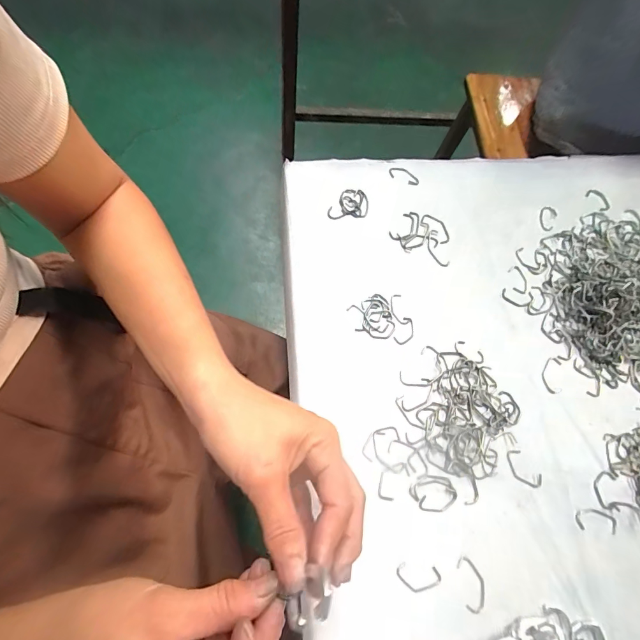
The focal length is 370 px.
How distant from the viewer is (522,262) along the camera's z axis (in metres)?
0.420

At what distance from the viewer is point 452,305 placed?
39.5cm

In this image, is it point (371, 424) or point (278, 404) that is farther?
point (371, 424)

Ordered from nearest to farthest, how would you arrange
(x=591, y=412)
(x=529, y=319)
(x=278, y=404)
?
(x=278, y=404) < (x=591, y=412) < (x=529, y=319)

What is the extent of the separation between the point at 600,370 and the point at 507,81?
2.167 ft

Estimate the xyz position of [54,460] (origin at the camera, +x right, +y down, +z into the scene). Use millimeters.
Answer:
(-213, 113, 297)

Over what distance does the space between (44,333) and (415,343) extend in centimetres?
33.3

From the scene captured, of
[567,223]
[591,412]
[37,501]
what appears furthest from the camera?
[567,223]

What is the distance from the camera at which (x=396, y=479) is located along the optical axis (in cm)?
32.5

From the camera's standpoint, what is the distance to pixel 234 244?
138.6cm

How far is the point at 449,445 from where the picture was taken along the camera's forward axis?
0.339 metres

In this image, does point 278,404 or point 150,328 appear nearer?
point 278,404

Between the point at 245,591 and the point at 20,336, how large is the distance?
260 millimetres

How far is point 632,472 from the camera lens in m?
0.341

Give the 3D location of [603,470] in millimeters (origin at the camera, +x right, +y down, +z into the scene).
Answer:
(261, 138, 340)

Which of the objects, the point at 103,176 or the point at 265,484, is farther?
the point at 103,176

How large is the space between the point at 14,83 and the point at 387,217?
0.335 meters

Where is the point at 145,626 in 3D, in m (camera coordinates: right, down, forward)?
(-0.079, 0.138, 0.167)

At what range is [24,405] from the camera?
0.926 feet

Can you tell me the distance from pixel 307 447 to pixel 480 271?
298mm

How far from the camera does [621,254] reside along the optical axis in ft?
1.411

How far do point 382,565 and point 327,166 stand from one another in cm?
41.5

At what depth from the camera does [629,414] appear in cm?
36.2
